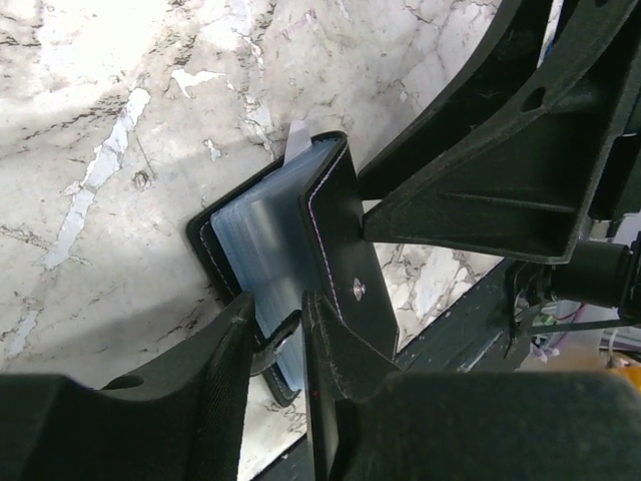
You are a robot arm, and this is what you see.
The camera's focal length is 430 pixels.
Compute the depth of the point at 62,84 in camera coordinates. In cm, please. The camera is 12.2 cm from the point at 62,84.
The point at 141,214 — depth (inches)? Roughly 5.7 in.
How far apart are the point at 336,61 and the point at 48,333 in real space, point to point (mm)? Straight line: 160 mm.
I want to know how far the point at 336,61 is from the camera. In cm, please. About 20.0 cm from the camera.
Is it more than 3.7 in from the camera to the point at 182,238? yep
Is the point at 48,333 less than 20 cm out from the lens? yep
